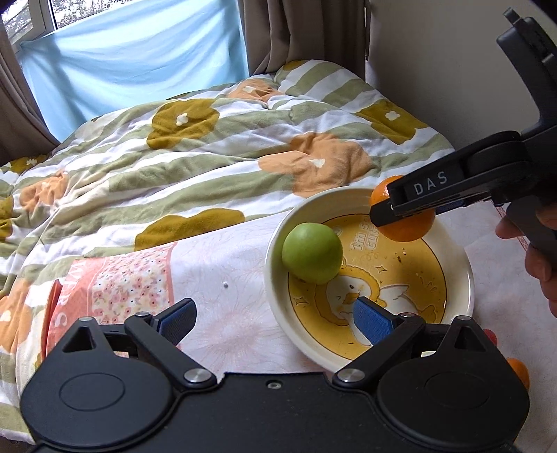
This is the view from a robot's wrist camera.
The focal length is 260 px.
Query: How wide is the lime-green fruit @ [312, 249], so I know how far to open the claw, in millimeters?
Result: The true width of the lime-green fruit @ [312, 249] is 52 mm.
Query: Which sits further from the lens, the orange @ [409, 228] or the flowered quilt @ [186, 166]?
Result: Looking at the flowered quilt @ [186, 166] and the orange @ [409, 228], the one further back is the flowered quilt.
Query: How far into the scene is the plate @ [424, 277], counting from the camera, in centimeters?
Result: Relative to the camera, the plate @ [424, 277] sits at a depth of 23.0 cm.
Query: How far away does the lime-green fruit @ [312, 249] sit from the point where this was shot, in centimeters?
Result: The depth of the lime-green fruit @ [312, 249] is 21.3 cm.
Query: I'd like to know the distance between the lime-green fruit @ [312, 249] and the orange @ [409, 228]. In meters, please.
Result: The vector from the lime-green fruit @ [312, 249] to the orange @ [409, 228] has a length of 0.083 m.
